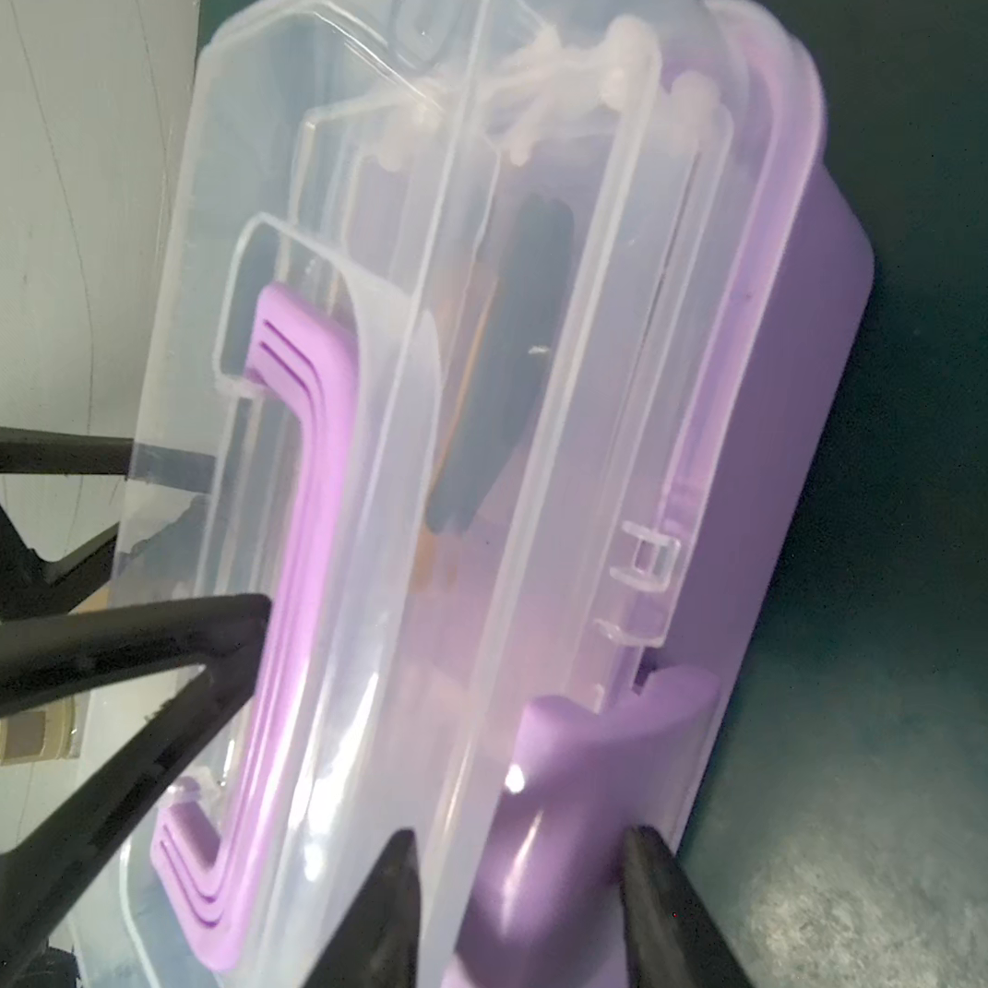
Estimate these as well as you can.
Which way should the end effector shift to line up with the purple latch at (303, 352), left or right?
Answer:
left
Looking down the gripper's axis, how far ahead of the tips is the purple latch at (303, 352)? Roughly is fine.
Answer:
about 5 cm
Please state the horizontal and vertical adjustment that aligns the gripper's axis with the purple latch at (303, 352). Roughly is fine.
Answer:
left 4 cm / up 6 cm
